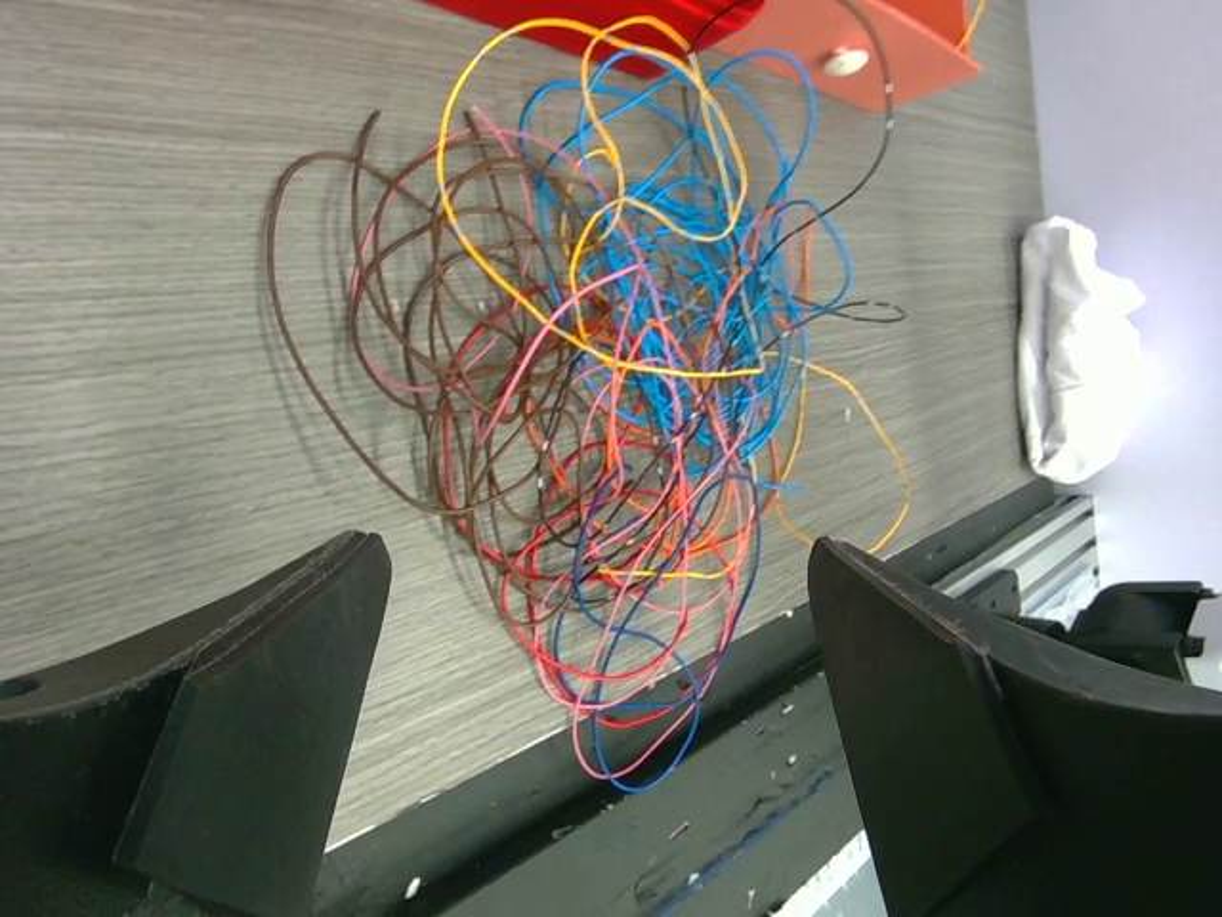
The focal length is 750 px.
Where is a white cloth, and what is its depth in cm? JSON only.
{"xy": [1079, 344], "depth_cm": 58.4}
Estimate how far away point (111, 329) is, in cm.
20.5
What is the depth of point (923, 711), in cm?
9.7
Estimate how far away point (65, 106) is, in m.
0.199
